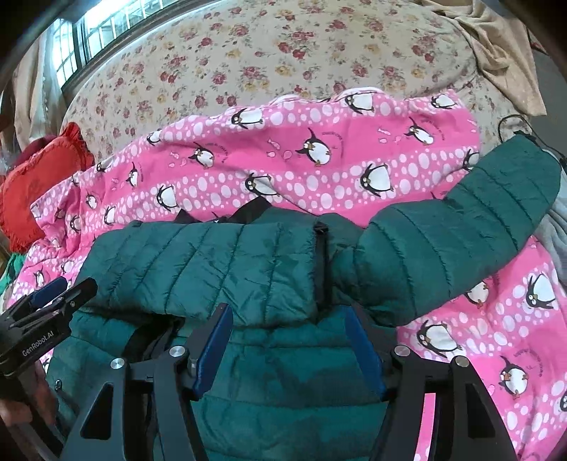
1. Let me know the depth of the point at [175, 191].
363 mm
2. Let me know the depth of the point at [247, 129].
290 mm
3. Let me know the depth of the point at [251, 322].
181 mm
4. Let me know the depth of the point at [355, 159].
304 mm
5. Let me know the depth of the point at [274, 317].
182 mm
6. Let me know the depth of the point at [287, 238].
240 mm
